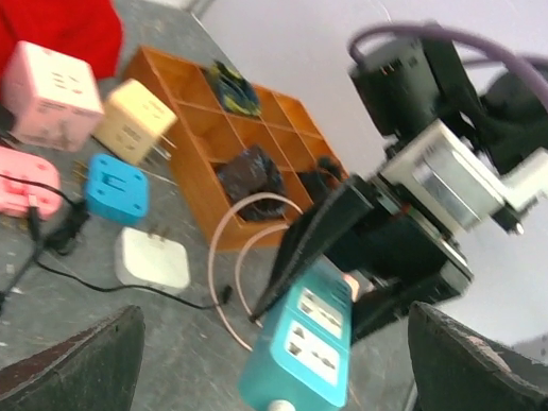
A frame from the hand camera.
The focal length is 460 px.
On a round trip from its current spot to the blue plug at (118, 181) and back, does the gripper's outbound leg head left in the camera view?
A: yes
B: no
A
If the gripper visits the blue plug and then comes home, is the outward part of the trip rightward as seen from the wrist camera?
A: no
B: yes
A
